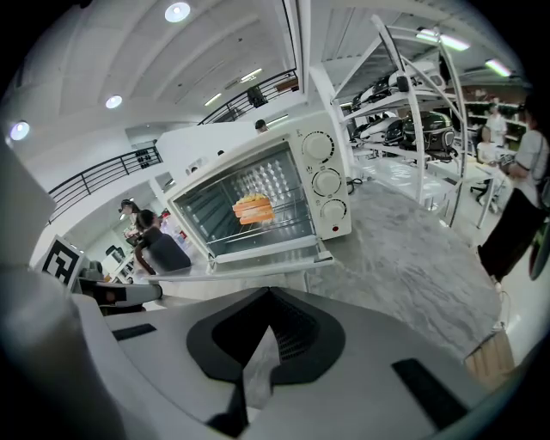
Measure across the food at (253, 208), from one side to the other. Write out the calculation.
True size: about 7.7 cm
Edges: (251, 193), (255, 222)
Size in pixels = sqrt((255 - 251)^2 + (222 - 193)^2) = 29 px
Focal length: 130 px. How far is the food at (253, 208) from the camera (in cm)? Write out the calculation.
Distance from the camera = focal length * true size / size in pixels = 130 * 7.7 / 29 = 34.5 cm
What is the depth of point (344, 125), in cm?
201.7
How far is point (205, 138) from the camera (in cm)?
315.7
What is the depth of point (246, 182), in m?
0.50
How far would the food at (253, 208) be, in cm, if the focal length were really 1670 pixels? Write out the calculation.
Distance from the camera = focal length * true size / size in pixels = 1670 * 7.7 / 29 = 443.4 cm
